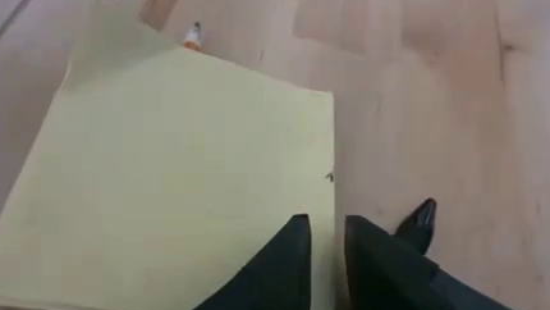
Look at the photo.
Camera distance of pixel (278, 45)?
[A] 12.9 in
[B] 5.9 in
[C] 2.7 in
[B] 5.9 in
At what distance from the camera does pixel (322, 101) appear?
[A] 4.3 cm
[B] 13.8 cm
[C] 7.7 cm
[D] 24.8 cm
[B] 13.8 cm
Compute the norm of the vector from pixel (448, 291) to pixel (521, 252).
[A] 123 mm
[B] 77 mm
[B] 77 mm
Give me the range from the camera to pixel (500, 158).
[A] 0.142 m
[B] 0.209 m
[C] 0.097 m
[A] 0.142 m
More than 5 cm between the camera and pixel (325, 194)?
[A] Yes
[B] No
[A] Yes
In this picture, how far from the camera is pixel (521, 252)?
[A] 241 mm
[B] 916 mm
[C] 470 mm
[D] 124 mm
[D] 124 mm
